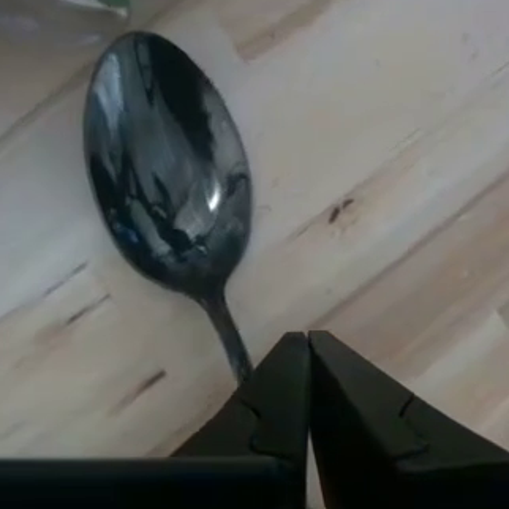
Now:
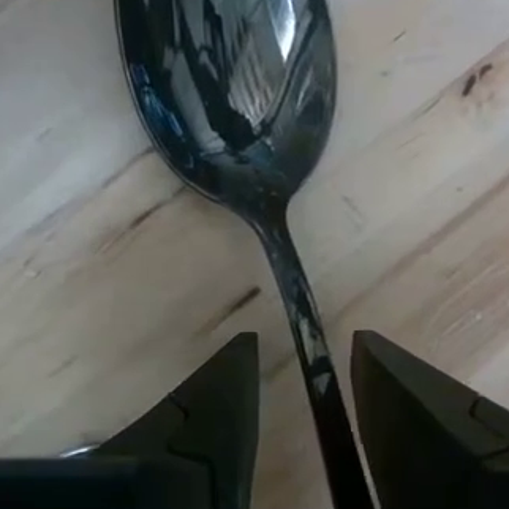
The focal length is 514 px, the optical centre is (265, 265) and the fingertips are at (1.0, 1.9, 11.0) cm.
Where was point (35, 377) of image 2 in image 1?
out of view
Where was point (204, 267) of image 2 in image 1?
[122, 355]
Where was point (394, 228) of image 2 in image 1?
[274, 324]
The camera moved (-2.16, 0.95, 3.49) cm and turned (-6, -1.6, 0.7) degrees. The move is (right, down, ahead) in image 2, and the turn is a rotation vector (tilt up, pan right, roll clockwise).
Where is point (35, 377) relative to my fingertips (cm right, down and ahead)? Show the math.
Match in image 1: out of view, so can't triangulate
Depth ≈ 10.0 cm
Right of the camera = (x - centre x) * depth / focal length = (35 - 265) * 10.0 / 514 = -4.5 cm
Down from the camera = (y - centre y) * depth / focal length = (377 - 265) * 10.0 / 514 = 2.2 cm
From the fingertips = (right, down, depth) - fingertips = (-4.5, 2.2, 10.0) - (1.0, 1.9, 11.0) = (-5.5, 0.3, -1.0) cm
Between the fingers? no
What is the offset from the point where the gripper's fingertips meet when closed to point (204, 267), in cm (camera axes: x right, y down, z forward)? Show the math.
Match in image 1: (122, 355)
Lens distortion: small
With the camera's turn undone = (122, 355) rotated by (6, 1.6, -0.7) degrees = (140, 301)
Parallax in x = 140 - 204 = -64 px
Pixels from centre = 140 - 265 = -125 px
Depth = (focal length * move right - pixels from centre * move ahead) / parallax = (514 * (-2.16) - (-125) * 3.49) / (-64) = (-1110.24 - (-436.25)) / (-64) = -673.99 / (-64) = 10.5 cm
Right of the camera = (x - centre x) * depth / focal length = (204 - 265) * 10.5 / 514 = -1.2 cm
Down from the camera = (y - centre y) * depth / focal length = (267 - 265) * 10.5 / 514 = 0.0 cm
From the fingertips = (right, down, depth) - fingertips = (-1.2, 0.0, 10.5) - (1.0, 1.9, 11.0) = (-2.2, -1.9, -0.5) cm
Between the fingers? no
